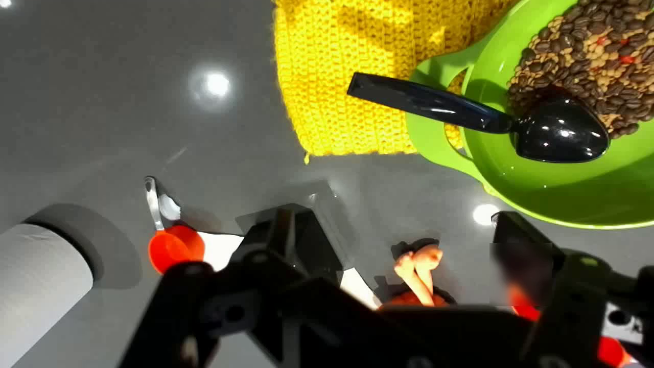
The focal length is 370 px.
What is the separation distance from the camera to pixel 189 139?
46.2 cm

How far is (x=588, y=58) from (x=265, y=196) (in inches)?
13.98

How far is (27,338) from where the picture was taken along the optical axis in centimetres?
56.4

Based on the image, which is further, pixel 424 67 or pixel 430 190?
pixel 430 190

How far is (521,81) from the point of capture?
0.311m

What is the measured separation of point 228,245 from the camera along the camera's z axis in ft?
1.777

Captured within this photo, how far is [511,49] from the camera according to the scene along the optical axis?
0.299m

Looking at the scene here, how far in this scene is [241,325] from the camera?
0.115 meters

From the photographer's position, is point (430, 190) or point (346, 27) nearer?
point (346, 27)

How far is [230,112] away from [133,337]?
14.60 inches

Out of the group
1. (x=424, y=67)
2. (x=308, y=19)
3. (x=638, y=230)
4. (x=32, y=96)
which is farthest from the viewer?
(x=32, y=96)

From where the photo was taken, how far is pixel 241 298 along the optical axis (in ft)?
0.367

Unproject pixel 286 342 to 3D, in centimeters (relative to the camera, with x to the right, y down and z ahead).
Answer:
(-1.1, 4.1, 9.8)

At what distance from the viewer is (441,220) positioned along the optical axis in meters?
0.430

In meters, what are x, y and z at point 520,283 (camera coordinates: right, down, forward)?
(0.072, 0.037, 0.141)

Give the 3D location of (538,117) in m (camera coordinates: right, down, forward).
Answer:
(0.166, -0.053, 0.296)

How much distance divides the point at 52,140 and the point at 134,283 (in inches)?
11.02

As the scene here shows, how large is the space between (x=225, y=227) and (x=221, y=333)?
0.430 m

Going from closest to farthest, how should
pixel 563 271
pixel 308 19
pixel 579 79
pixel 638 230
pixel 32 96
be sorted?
pixel 563 271
pixel 579 79
pixel 308 19
pixel 638 230
pixel 32 96

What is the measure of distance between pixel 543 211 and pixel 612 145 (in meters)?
0.088

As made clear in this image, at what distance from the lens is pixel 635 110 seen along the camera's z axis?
0.291 m

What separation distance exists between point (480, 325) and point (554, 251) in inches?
2.13

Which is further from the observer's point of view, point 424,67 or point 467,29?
point 467,29
